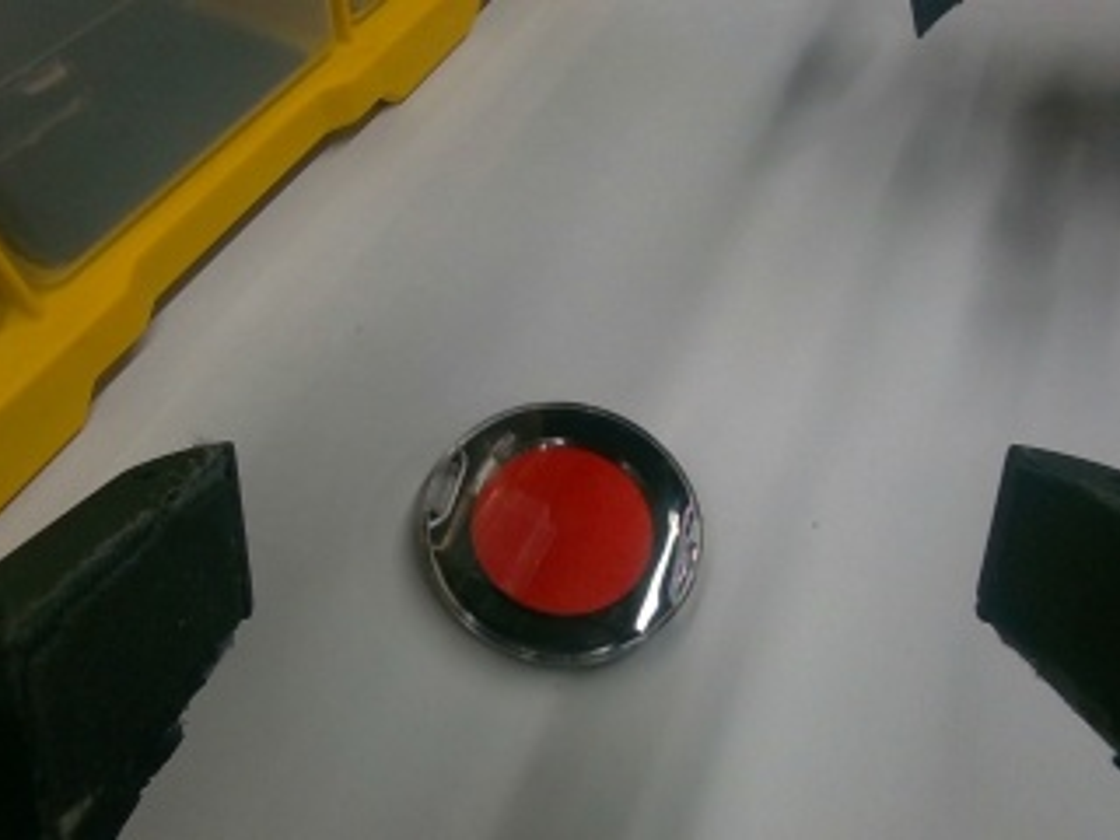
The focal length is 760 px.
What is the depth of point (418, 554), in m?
0.174
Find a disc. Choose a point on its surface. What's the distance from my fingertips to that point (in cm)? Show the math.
Where the fingertips would meet: at (611, 470), depth ≈ 11.4 cm
Disc: at (558, 533), depth ≈ 17.1 cm
Ahead = object depth - fingertip depth = 17.1 - 11.4 = 5.7 cm
Right of the fingertips ≈ -0.7 cm
Down from the fingertips ≈ 1.8 cm
Total distance = √(ahead² + right² + down²) = √(5.7² + (-0.7)² + 1.8²) = 6.0 cm
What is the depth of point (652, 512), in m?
0.175
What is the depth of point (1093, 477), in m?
0.077
